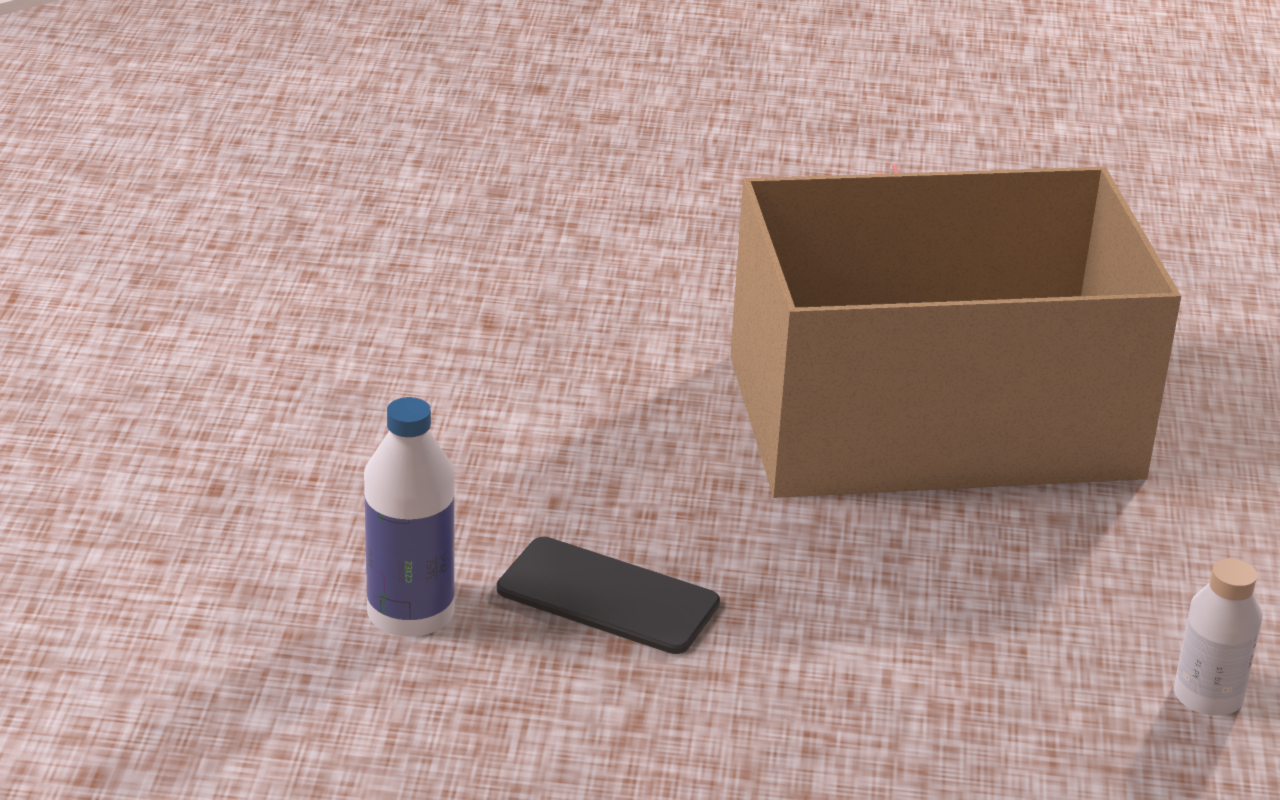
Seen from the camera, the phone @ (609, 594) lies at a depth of 6.2 ft.
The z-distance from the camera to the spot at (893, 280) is 7.0 ft.
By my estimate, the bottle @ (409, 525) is 5.9 ft from the camera.
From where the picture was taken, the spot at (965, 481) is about 6.6 ft away.
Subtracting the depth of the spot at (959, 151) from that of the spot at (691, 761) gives -2.4 ft.
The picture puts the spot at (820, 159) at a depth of 8.0 ft.
